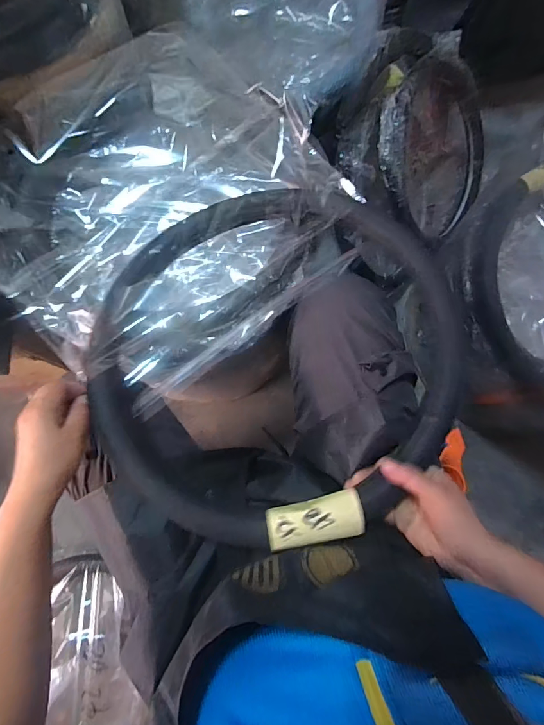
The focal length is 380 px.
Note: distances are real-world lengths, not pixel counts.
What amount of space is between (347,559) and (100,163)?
609 mm

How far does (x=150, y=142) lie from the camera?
576 mm

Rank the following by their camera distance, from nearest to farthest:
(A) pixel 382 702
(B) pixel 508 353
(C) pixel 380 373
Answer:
(A) pixel 382 702 < (C) pixel 380 373 < (B) pixel 508 353

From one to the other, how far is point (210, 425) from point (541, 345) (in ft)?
2.203

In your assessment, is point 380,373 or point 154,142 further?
point 154,142

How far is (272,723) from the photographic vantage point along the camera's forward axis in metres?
0.213

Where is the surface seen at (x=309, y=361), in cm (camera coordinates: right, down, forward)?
(4.5, -0.1, 46.1)

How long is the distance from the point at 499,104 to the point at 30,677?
4.998 ft

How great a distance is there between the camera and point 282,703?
22.1 cm

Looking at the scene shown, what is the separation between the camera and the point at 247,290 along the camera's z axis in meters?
0.494

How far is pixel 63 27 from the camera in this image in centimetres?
50.9

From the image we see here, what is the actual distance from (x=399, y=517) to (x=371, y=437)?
8.6cm

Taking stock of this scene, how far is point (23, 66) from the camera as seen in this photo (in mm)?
517

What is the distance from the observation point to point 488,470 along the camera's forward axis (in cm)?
87.6

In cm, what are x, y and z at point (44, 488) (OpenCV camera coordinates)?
(-20.0, 11.1, 33.7)

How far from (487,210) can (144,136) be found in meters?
0.567

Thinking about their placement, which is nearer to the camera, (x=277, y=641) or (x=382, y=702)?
(x=382, y=702)

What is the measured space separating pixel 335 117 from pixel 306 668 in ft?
2.645

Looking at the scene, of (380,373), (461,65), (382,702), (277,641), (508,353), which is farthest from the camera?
(461,65)

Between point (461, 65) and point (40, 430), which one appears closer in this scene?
point (40, 430)

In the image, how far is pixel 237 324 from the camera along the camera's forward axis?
1.606ft

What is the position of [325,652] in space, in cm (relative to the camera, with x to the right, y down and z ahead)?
(3.5, 18.8, 24.8)

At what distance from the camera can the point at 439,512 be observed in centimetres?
34.7
